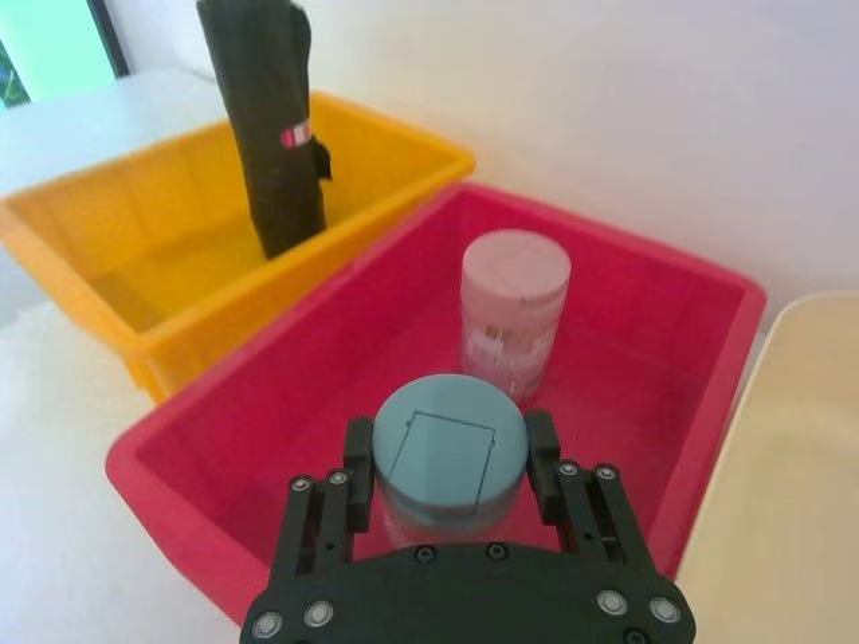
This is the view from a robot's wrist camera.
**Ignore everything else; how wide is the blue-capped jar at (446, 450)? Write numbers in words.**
five centimetres

